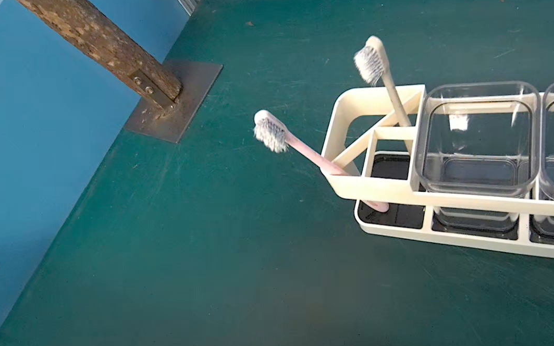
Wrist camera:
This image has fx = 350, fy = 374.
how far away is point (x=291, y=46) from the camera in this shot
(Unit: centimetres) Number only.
54.9
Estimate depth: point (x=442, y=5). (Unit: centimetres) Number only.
45.0
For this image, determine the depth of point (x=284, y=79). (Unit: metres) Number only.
0.520
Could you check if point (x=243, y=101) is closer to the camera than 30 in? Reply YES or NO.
YES
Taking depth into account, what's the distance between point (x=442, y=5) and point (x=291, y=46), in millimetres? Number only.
221
